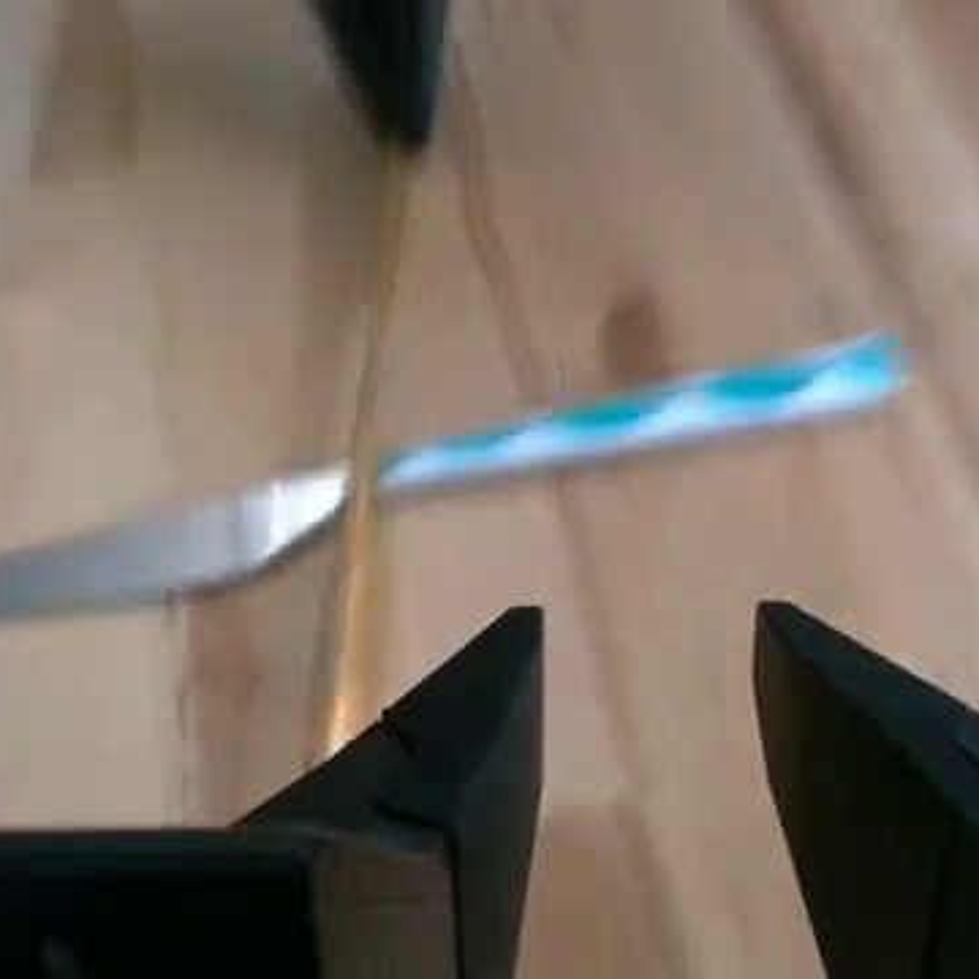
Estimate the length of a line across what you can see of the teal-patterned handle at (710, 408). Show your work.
True size ≈ 12.9 cm
Opposite edges: (381, 484), (903, 364)
Size in the image = √((903 − 381)² + (484 − 364)²) = 536 px
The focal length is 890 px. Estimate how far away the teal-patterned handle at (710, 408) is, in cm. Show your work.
Distance from the camera = focal length × true size ÷ size in the image = 890 × 12.9 ÷ 536 = 21.4 cm
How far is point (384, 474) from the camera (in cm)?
20.3
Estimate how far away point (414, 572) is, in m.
0.193
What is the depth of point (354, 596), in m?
0.191
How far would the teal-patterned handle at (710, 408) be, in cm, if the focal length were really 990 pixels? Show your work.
Distance from the camera = focal length × true size ÷ size in the image = 990 × 12.9 ÷ 536 = 23.8 cm
